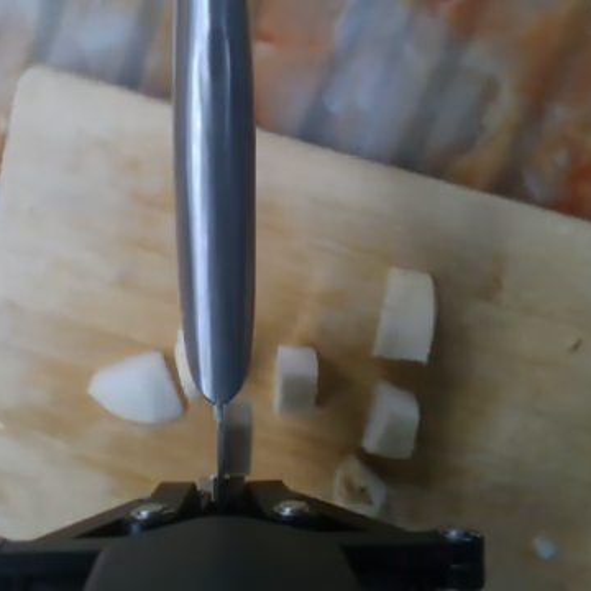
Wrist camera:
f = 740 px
Can you tell how far the wooden cutting board is from the camera? In millimeters, please. Roughly is fine. Don't use digits.
Answer:
Two hundred ninety-one millimetres
How wide do my fingers need to spread to hold the white radish at <411, 309>? In millimeters, please. Roughly is fine. Don't use digits.
Answer:
Nineteen millimetres
How wide does the hand have to open to take the small slice at <133, 384>? In millimeters, please. Roughly is fine. Don't use digits.
Answer:
Thirty-four millimetres
